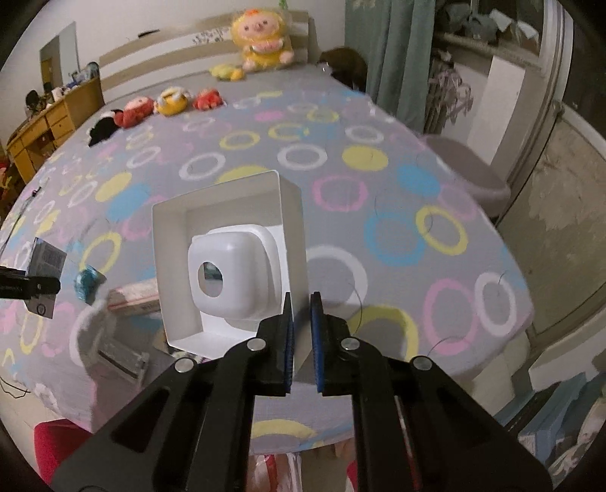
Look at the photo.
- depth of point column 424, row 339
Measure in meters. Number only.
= 0.238
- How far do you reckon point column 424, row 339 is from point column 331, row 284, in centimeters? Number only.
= 13.8
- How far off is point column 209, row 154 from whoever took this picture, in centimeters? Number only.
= 48.8
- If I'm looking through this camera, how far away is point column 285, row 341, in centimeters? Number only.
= 7.8
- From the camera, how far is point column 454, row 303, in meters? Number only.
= 0.266
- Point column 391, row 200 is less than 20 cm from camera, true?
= no
